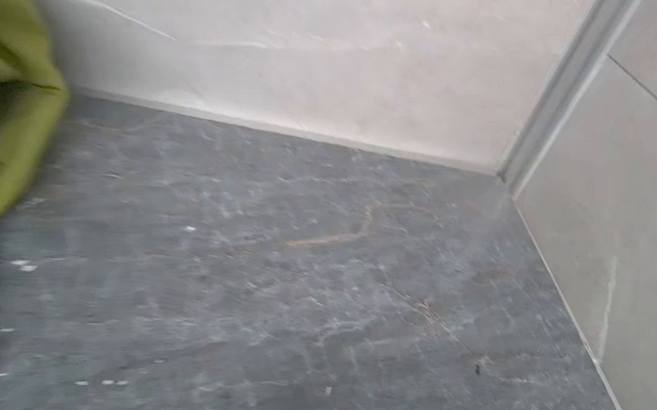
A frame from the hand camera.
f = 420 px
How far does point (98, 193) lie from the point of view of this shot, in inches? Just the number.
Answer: 15.3
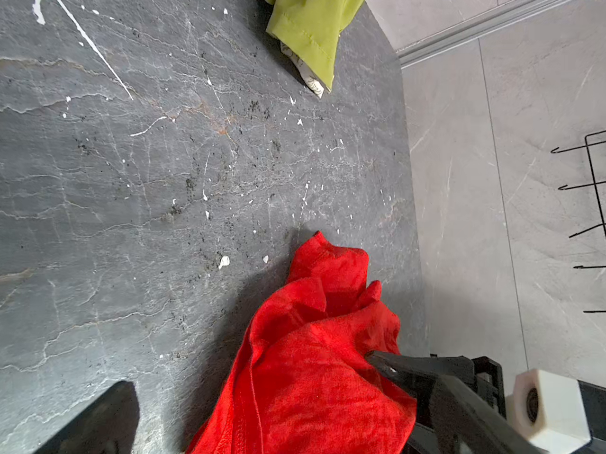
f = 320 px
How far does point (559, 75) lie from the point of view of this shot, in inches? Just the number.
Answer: 27.9
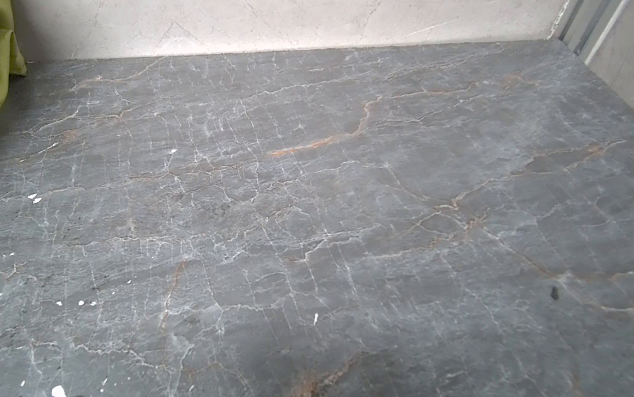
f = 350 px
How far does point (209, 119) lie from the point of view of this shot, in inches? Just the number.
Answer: 12.0
